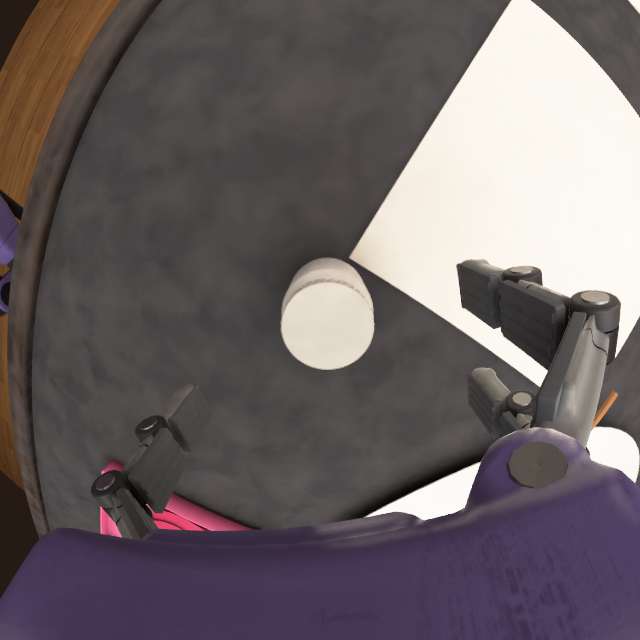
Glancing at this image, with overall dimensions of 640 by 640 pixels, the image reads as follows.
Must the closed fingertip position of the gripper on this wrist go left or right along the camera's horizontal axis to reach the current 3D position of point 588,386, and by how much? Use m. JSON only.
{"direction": "right", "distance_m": 0.043}

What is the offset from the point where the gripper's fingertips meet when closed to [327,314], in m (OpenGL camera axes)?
(-0.001, 0.028, -0.034)

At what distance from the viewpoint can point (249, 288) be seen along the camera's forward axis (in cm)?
25.7

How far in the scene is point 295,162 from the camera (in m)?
0.224

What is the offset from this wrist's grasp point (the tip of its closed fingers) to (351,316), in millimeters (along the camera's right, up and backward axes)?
(13, 27, -35)

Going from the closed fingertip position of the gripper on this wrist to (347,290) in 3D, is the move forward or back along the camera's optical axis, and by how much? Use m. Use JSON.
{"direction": "forward", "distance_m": 0.030}

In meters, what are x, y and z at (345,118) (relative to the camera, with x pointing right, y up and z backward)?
(0.020, 0.155, -0.212)

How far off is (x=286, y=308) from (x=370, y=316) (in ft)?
0.156

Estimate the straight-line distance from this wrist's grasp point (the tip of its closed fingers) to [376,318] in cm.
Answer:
12.9

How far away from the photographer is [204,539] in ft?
0.122

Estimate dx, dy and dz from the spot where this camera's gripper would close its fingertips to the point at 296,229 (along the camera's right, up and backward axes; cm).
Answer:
(-2.3, 9.5, -9.6)

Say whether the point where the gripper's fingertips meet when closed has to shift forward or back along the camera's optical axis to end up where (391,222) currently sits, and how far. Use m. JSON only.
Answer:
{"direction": "forward", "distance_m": 0.089}

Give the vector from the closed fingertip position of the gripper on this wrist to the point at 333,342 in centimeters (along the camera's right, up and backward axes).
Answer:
(0.3, 1.2, -4.0)

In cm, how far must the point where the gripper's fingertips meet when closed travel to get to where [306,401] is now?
15.6

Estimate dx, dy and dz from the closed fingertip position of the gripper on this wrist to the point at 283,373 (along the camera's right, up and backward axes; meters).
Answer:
(-0.038, -0.023, -0.137)

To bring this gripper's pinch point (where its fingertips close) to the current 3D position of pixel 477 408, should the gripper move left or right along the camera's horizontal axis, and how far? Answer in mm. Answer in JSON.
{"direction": "right", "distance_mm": 70}

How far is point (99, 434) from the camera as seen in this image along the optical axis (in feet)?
1.053

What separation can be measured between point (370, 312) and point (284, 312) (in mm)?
48

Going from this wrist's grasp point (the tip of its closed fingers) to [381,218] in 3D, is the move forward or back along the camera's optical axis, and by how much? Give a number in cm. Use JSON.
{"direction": "forward", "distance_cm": 8.8}

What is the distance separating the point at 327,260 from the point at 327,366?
8.2 cm
